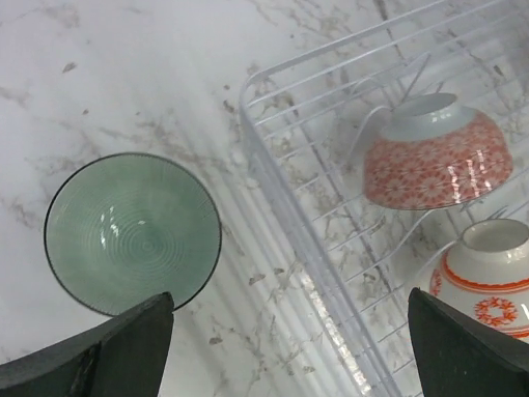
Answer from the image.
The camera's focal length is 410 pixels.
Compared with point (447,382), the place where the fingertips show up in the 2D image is higher.
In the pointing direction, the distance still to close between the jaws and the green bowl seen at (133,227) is 122 mm.
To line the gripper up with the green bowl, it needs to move 116 mm to the left.
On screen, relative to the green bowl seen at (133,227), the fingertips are lower.
